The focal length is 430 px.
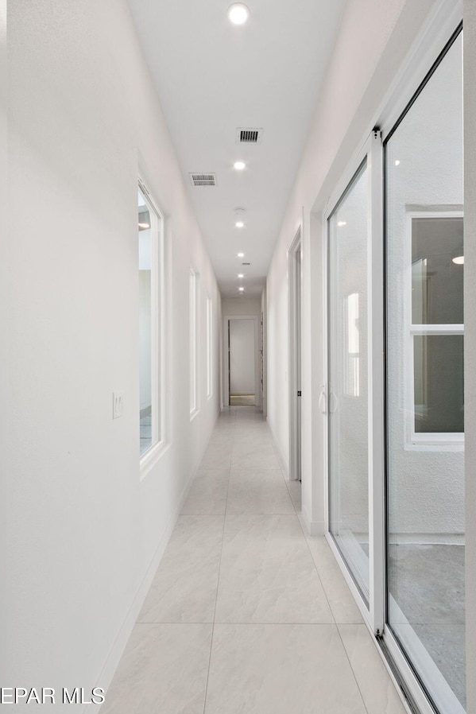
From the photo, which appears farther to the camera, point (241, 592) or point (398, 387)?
point (241, 592)

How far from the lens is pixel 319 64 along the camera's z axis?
238 cm

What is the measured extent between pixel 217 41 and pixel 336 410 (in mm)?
2186

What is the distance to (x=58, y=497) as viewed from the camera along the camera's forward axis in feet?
4.07

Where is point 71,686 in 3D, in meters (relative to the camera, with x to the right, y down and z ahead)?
(-0.51, 1.00, 1.32)

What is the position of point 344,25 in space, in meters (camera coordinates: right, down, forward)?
(0.50, -1.56, 2.00)

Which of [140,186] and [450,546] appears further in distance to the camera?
[140,186]

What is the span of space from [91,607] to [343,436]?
1641mm

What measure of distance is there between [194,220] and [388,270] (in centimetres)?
335

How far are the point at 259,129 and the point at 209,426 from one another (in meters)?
4.70

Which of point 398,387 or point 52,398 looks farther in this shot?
point 398,387

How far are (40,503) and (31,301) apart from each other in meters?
0.53

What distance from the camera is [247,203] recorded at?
14.7ft

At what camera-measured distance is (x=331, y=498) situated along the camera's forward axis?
292 cm

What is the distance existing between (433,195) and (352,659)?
1834 millimetres

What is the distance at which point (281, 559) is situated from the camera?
8.86 feet

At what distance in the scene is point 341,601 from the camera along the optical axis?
2236 millimetres

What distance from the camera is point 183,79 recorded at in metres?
2.50

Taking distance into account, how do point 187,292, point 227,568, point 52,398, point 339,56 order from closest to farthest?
point 52,398
point 339,56
point 227,568
point 187,292

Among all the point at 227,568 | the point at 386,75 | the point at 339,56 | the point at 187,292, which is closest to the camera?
the point at 386,75

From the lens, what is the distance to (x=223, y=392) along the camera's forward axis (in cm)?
1080

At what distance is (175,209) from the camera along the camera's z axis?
3470mm

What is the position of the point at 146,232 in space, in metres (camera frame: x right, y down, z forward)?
(-0.62, -0.85, 2.91)
